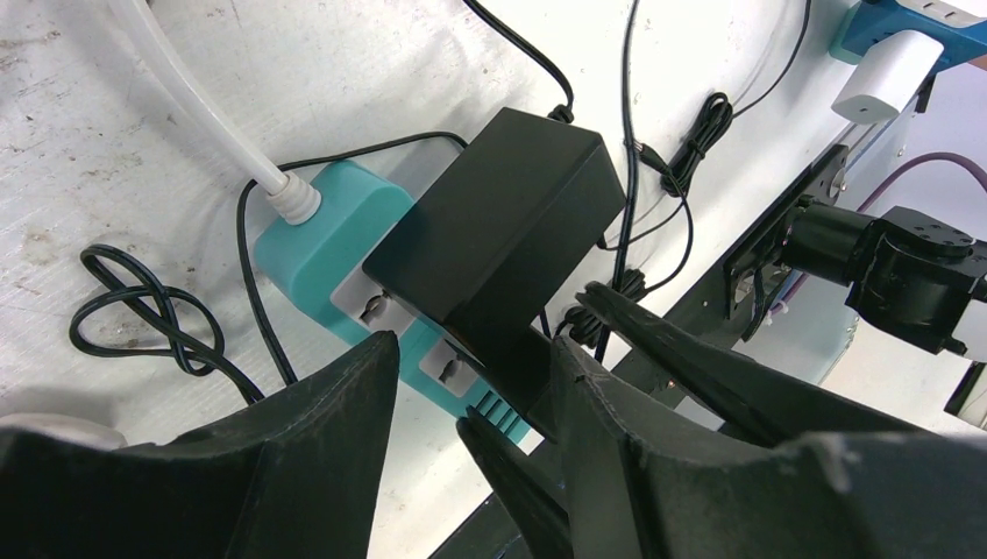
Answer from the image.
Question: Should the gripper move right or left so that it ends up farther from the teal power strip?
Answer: Right.

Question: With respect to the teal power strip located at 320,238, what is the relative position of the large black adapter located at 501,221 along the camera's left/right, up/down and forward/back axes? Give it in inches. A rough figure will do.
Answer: 2 in right, 0 in up, 0 in back.

